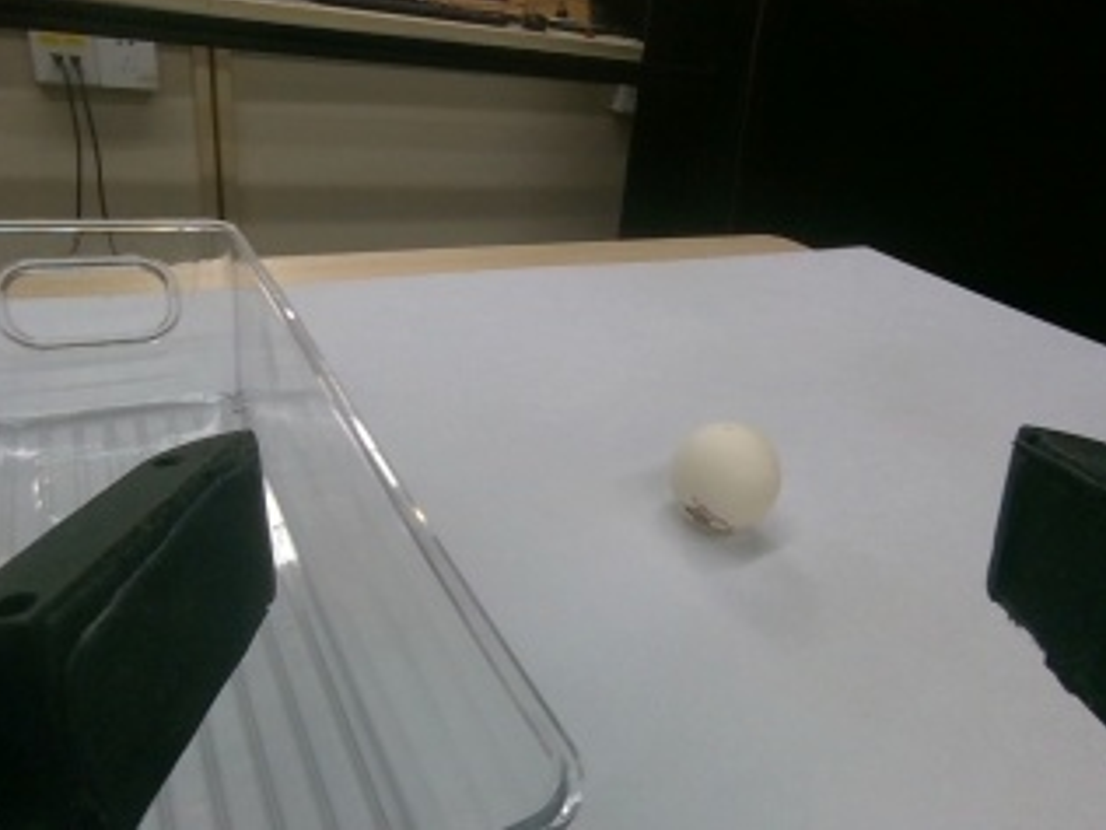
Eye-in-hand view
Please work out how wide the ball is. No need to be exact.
0.04 meters.
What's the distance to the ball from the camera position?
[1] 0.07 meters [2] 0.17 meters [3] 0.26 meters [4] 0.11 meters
3
